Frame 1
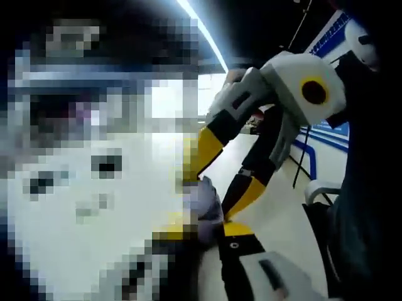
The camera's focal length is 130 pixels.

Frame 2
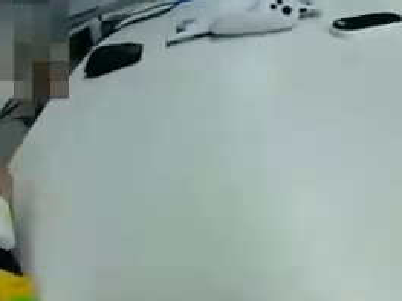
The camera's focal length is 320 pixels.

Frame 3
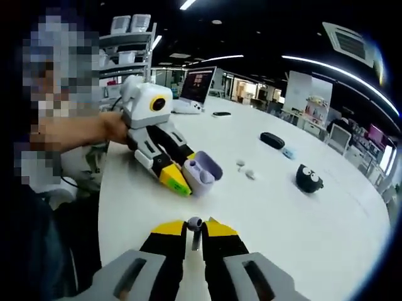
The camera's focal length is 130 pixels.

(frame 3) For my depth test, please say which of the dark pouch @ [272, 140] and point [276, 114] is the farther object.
point [276, 114]
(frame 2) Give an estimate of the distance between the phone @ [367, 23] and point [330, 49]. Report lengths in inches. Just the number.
3.7
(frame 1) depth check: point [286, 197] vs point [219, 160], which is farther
point [219, 160]
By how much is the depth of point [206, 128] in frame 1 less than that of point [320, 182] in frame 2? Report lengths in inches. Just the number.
3.6
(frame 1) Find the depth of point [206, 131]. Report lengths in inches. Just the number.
3.8
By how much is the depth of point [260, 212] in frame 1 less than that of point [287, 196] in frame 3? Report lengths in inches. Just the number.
2.2
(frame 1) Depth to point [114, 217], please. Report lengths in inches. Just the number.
4.4
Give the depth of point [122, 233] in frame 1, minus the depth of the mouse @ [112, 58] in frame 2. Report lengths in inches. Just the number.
-14.8
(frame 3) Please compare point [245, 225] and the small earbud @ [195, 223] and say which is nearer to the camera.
small earbud @ [195, 223]
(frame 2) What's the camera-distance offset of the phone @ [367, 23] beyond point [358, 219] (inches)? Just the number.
8.7
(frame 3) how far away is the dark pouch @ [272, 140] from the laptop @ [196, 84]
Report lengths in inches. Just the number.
22.5
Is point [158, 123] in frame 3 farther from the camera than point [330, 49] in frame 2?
no
